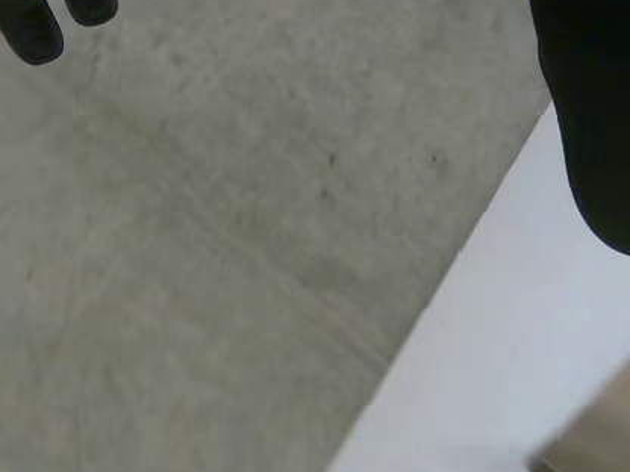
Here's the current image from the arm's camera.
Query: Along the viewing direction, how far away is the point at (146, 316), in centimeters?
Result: Roughly 52.7 cm
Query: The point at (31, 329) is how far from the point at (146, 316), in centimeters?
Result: Roughly 9.7 cm
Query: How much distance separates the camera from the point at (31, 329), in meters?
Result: Roughly 0.493 m
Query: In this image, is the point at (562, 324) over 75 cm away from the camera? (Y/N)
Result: N
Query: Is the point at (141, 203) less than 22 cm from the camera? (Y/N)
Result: N
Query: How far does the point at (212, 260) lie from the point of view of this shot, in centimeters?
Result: Roughly 55.6 cm
